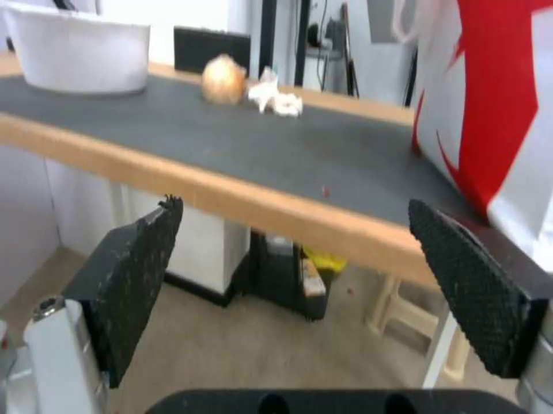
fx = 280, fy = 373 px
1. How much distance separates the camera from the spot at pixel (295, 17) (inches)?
60.1 in
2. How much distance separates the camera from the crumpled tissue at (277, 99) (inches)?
21.0 in
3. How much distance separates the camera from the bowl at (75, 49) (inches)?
17.3 in
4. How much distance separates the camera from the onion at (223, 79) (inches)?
21.2 in
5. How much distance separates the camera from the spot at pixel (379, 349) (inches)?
45.2 in
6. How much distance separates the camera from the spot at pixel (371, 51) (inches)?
111.0 in
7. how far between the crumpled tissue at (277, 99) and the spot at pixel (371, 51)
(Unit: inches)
105.0 in
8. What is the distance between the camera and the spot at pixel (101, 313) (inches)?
2.9 in
